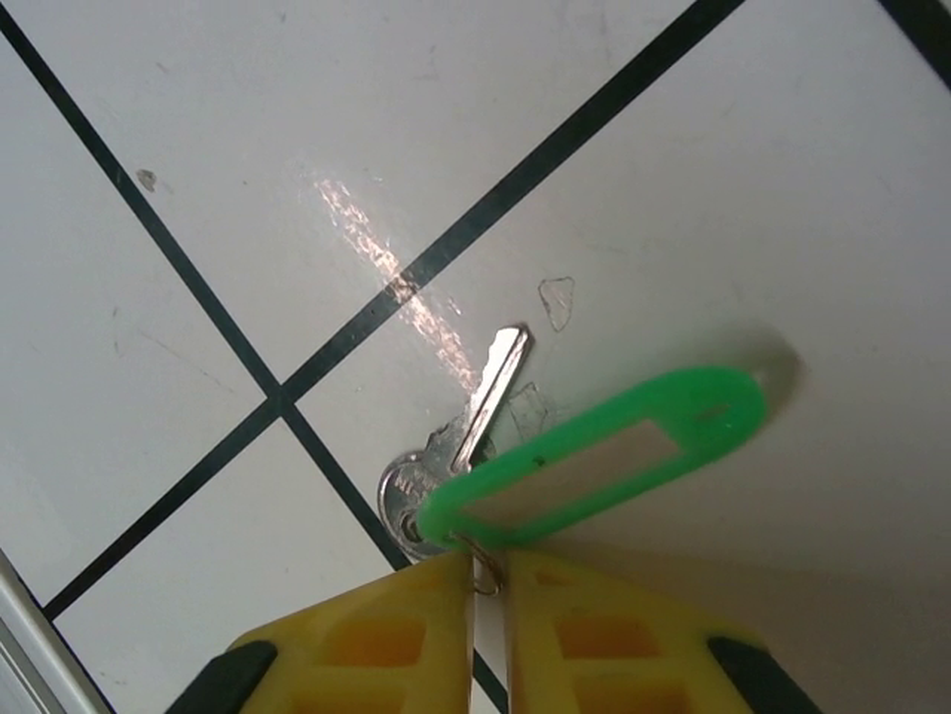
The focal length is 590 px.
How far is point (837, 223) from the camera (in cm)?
6.8
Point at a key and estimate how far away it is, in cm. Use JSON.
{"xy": [418, 472], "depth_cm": 9.6}
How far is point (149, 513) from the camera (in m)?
0.122
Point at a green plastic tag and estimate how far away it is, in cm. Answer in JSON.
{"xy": [681, 420], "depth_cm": 7.8}
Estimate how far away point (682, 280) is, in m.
0.076
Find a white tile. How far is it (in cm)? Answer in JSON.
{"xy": [124, 386], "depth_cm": 11.6}
